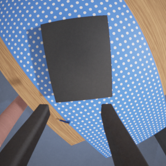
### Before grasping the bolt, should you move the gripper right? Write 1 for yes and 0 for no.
0

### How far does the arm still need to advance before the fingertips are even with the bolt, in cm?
13.8 centimetres

